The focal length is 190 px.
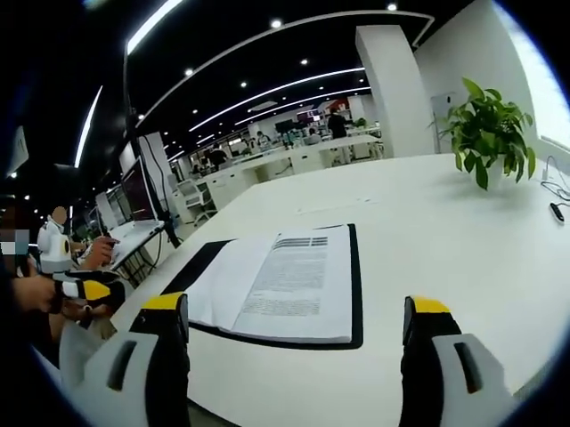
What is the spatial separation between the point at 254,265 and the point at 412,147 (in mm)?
2830

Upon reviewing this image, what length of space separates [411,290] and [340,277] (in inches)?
4.82

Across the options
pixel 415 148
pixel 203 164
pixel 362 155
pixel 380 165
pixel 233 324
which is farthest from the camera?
pixel 203 164

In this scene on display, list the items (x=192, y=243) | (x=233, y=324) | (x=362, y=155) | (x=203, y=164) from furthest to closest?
(x=203, y=164) > (x=362, y=155) > (x=192, y=243) > (x=233, y=324)

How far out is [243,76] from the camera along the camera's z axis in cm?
341.3

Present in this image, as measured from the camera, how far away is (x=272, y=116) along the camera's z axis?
5.701 m

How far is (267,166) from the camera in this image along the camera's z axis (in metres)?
3.536

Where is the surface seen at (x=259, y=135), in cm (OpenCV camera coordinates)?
(-104.2, -265.3, 556.5)

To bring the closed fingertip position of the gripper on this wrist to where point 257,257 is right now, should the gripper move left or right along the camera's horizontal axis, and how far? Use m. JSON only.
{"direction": "left", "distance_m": 0.084}

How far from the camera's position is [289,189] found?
0.901m

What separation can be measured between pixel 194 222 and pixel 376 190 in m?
3.407

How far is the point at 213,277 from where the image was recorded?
0.405 m

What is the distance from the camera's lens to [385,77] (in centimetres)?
183.5

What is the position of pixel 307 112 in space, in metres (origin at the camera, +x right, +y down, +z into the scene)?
(0.430, -2.946, 4.639)

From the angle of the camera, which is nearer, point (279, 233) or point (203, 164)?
point (279, 233)

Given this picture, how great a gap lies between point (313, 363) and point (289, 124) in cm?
600.1

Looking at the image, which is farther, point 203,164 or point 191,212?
point 203,164

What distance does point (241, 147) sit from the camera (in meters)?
5.676

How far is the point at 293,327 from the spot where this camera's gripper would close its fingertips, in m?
0.140

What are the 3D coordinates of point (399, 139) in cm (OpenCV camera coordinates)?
(153.6, -113.7, 221.5)

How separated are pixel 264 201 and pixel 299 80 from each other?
4880 mm

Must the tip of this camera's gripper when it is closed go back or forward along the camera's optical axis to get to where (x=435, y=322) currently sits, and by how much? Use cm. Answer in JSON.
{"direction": "back", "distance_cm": 6.6}

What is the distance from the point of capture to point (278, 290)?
0.314 meters

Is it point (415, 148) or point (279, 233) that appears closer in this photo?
point (279, 233)

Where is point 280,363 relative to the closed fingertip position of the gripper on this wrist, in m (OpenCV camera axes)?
(-0.020, 0.129, 0.069)

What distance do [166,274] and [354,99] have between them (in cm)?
708.4

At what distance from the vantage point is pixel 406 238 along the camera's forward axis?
1.123 feet
